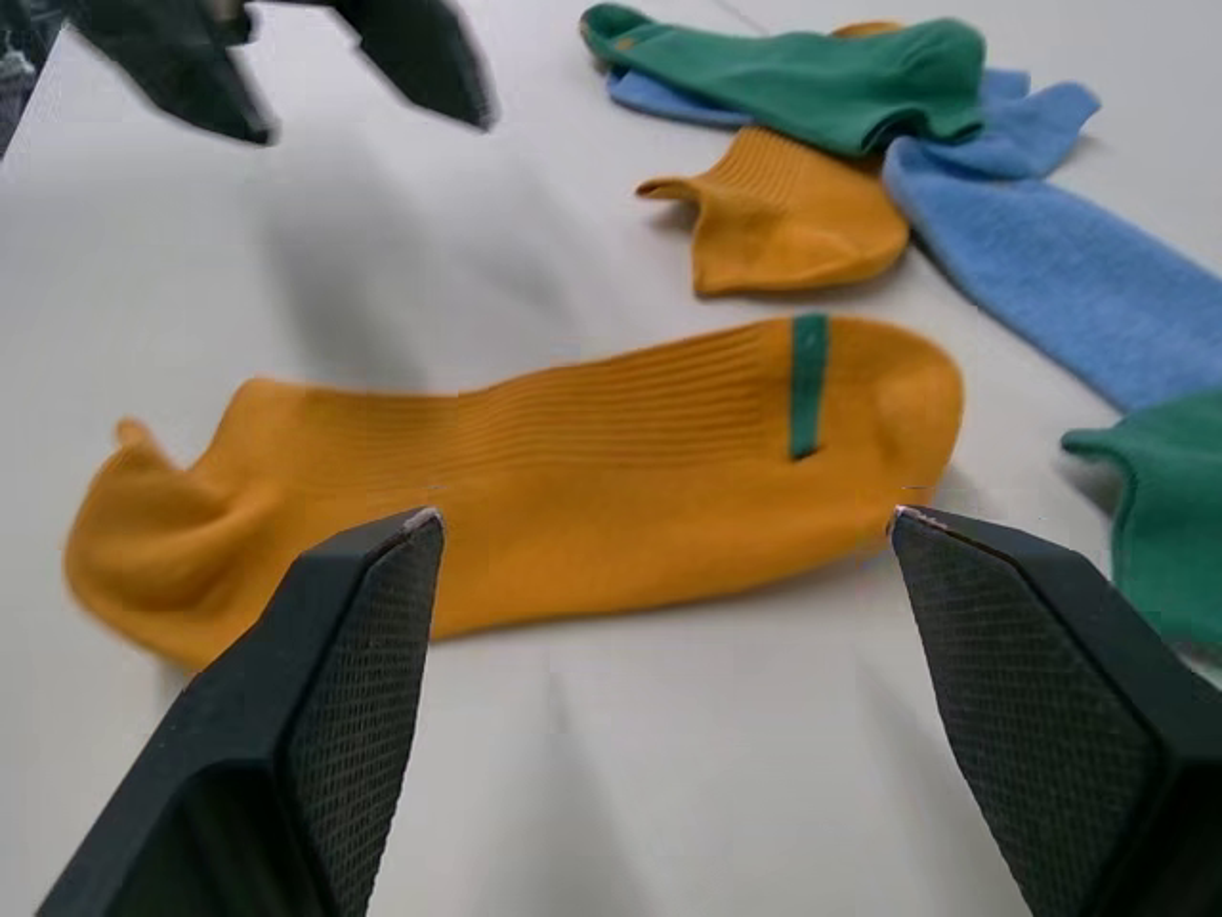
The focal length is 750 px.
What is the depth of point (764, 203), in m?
0.27
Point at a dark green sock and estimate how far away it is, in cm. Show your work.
Pixel: (837, 94)
Opposite edges: (655, 76), (975, 91)
Apparent span = √((975 − 655)² + (91 − 76)²) = 320 px
Real span ≈ 14.0 cm
Depth = focal length × real span ÷ apparent span = 750 × 14.0 ÷ 320 = 32.8 cm
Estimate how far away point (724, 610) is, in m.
0.17
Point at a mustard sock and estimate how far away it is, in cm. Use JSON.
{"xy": [795, 218], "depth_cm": 26.1}
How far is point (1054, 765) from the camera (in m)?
0.07
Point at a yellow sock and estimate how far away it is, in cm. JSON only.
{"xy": [718, 463], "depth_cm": 19.4}
